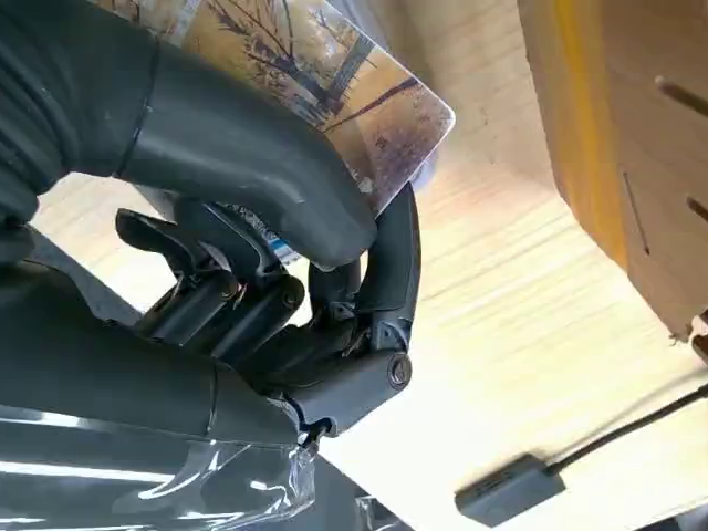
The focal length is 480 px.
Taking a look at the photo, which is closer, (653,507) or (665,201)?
(665,201)

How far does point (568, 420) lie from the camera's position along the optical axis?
323 millimetres

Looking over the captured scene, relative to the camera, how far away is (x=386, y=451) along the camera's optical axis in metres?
0.313

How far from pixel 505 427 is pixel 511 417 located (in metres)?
0.011

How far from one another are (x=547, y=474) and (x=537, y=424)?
0.055 meters

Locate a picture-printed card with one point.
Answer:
(321,66)

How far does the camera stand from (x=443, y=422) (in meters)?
0.299

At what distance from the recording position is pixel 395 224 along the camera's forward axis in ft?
0.427

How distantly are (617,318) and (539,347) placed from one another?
45mm

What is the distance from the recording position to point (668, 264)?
12.4 cm

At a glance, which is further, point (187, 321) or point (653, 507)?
point (653, 507)

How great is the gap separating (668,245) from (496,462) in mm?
273

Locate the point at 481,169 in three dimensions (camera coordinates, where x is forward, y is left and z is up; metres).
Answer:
(0.188, -0.051, 0.038)

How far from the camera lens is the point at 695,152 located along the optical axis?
9.0cm

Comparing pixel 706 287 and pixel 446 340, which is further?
pixel 446 340

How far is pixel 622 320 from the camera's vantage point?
260 mm

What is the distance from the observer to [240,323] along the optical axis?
139mm

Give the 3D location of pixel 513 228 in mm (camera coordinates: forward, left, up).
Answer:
(208, -70, 16)
